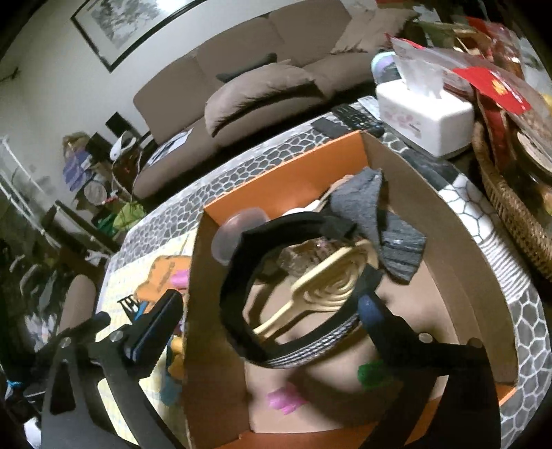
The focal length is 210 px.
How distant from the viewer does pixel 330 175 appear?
264mm

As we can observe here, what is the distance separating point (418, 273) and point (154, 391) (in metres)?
0.409

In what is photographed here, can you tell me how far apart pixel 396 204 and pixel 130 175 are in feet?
4.475

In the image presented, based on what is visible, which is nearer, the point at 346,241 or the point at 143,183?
the point at 346,241

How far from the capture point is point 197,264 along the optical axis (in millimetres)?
233

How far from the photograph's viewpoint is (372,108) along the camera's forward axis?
39.4cm

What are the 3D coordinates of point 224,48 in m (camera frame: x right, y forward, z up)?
(-0.312, 1.025, 1.219)

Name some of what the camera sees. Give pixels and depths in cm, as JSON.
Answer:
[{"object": "pale wooden comb", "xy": [311, 294], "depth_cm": 18.9}, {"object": "pink spool", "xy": [285, 399], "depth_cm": 15.8}, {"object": "grey cloth", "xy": [373, 207], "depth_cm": 16.3}, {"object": "green spool", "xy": [373, 373], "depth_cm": 14.0}, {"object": "grey patterned strip", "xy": [238, 311], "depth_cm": 20.5}]

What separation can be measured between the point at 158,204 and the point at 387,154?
126.5 cm

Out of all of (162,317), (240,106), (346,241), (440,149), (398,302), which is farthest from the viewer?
(240,106)

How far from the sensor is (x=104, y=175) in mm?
1324

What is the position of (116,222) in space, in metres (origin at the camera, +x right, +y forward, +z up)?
(-1.089, 1.208, 0.049)

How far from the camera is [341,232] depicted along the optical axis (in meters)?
0.155

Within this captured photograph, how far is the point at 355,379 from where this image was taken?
0.511 feet

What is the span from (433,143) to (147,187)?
125.3cm

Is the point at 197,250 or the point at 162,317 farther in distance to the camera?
the point at 197,250

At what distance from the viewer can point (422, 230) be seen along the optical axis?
0.179m

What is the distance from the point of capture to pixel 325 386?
6.47 inches
